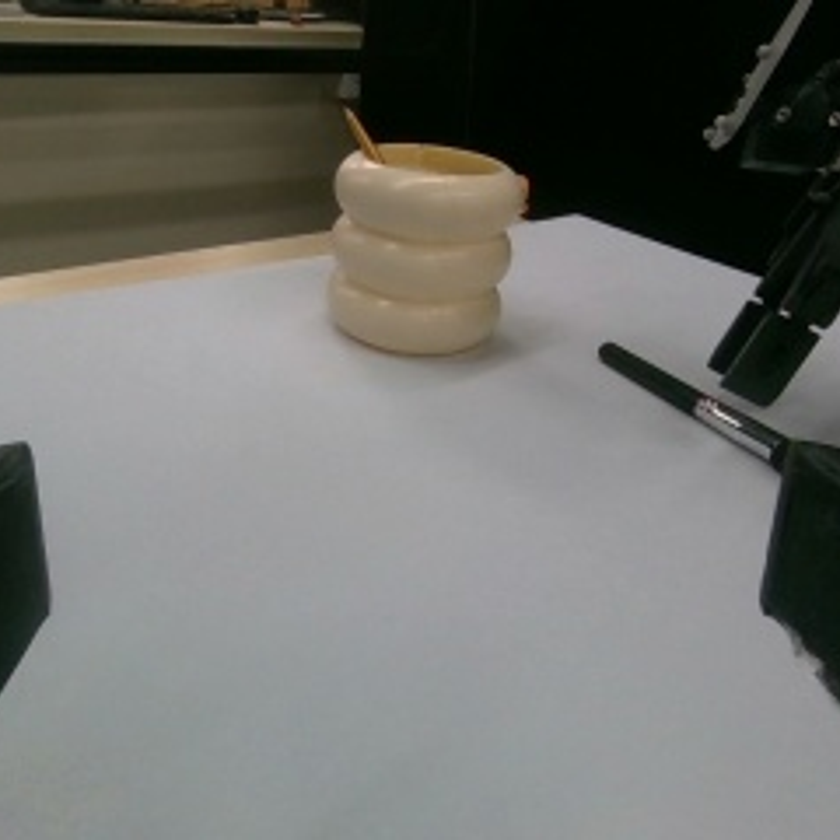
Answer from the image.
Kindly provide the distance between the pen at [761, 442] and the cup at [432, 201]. 19.5 centimeters
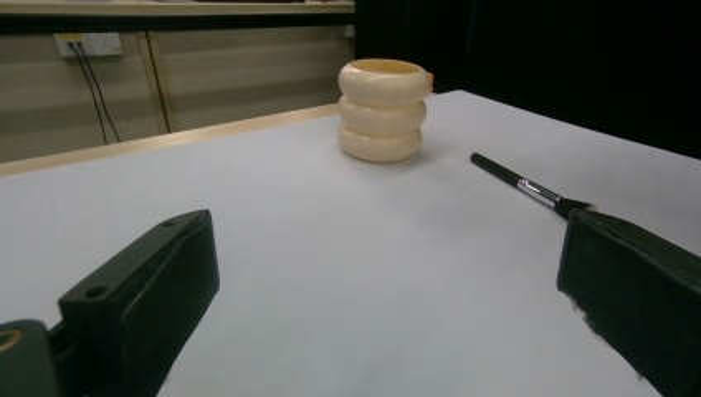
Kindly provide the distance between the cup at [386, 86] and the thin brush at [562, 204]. 20.4 centimeters
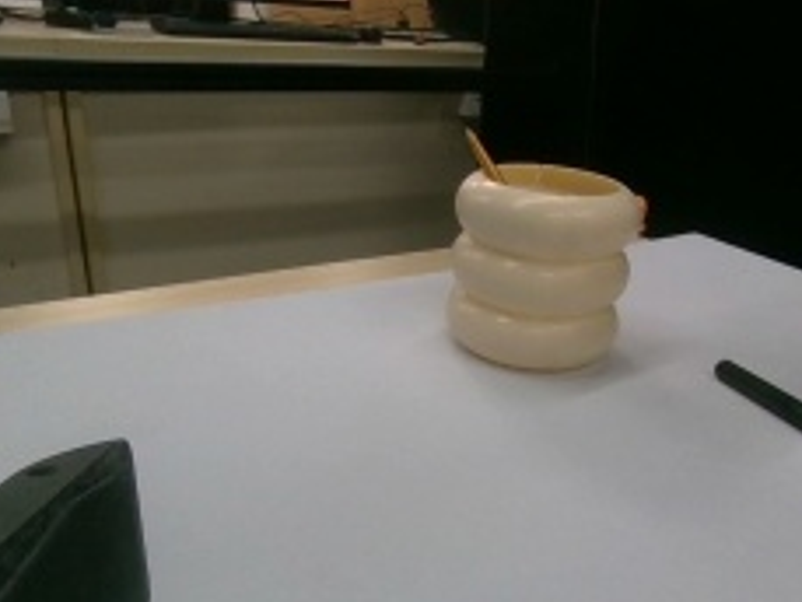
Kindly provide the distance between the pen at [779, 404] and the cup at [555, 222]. 15.5 centimeters
